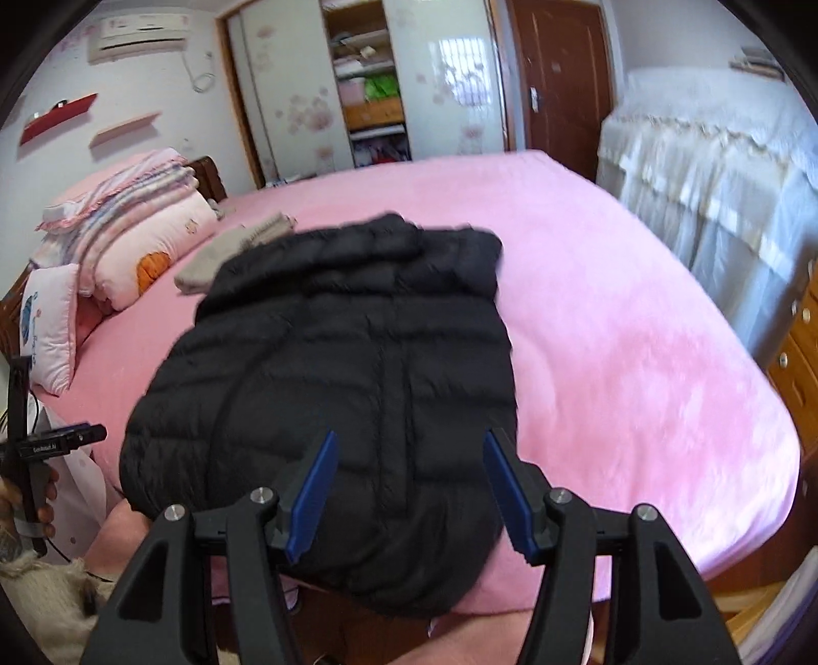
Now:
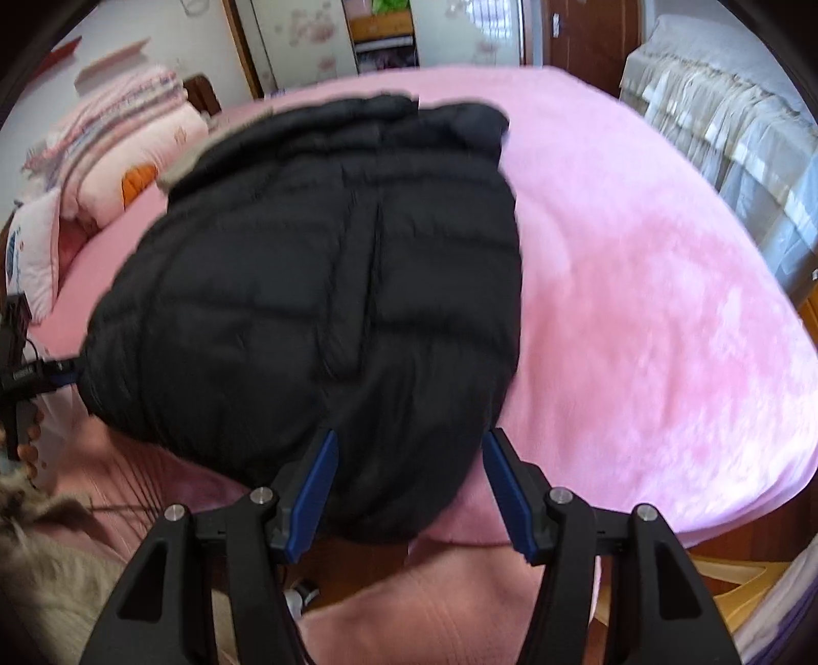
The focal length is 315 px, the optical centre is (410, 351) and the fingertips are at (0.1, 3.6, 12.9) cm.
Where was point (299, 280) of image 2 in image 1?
[351, 438]
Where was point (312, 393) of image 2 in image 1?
[375, 526]
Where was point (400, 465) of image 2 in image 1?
[439, 569]
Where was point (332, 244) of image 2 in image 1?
[373, 406]
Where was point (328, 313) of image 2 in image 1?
[380, 467]
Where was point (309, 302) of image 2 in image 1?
[364, 459]
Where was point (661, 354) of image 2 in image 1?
[627, 464]
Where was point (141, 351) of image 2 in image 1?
[210, 480]
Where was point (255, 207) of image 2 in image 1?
[297, 357]
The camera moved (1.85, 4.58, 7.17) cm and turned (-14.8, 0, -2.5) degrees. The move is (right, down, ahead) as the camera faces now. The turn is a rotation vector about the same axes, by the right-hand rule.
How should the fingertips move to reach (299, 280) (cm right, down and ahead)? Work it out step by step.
Same point in image 1: (351, 438)
Lens distortion: too large to triangulate
Estimated depth ≈ 17.1 cm
Right of the camera ≈ -6.4 cm
Down from the camera ≈ -4.1 cm
From the fingertips = (right, down, depth) − fingertips = (-6.4, -4.1, 17.1) − (0.1, 3.6, 12.9) = (-6.5, -7.7, 4.2) cm
Between the fingers? no
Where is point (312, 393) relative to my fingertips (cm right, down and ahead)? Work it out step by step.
Same point in image 1: (375, 526)
Lens distortion: significant, but it mostly cancels in the depth
Corrected for the turn = (375, 526) rotated by (14.8, 0, 2.5) degrees = (373, 430)
Disparity in x = 373 − 312 = 61 px
Pixels from centre = 373 − 410 = -37 px
Depth = (focal length × move right − pixels from centre × move ahead) ÷ disparity = (315 × 1.85 − (-37) × 7.17) ÷ 61 = (582.75 − (-265.29)) ÷ 61 = 848.04 ÷ 61 = 13.9 cm
Right of the camera ≈ -4.5 cm
Down from the camera ≈ 1.9 cm
From the fingertips = (right, down, depth) − fingertips = (-4.5, 1.9, 13.9) − (0.1, 3.6, 12.9) = (-4.6, -1.7, 1.0) cm
Between the fingers? maybe
